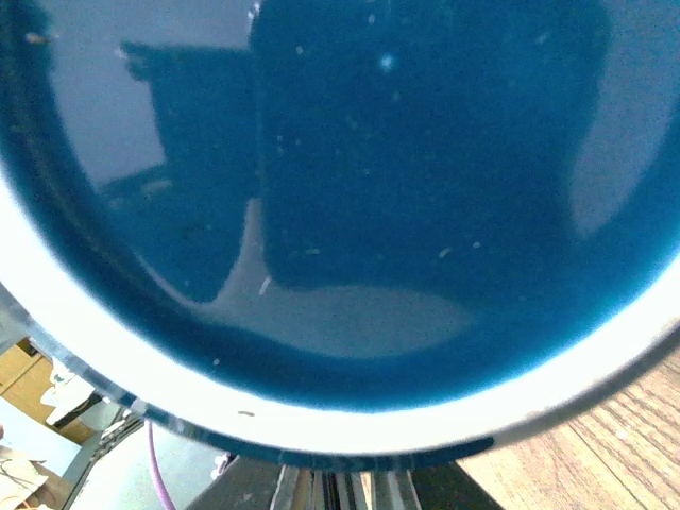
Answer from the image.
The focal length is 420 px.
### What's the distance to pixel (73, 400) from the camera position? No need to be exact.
122cm

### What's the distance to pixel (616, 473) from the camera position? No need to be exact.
27cm

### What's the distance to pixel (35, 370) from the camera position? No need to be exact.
274cm

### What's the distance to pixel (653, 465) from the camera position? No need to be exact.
26cm

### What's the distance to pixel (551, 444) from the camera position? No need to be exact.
31cm

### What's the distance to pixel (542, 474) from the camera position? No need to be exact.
29cm

